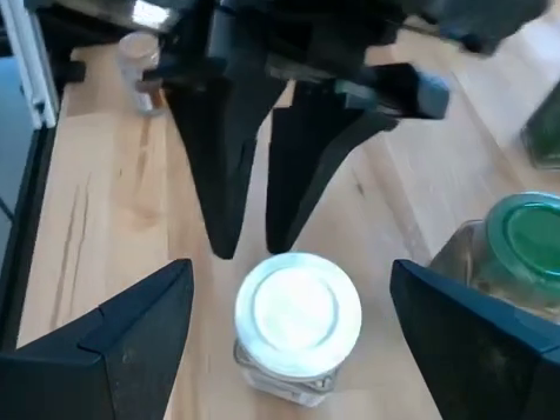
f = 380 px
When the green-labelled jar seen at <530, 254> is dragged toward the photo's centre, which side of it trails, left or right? right
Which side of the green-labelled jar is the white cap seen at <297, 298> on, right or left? left
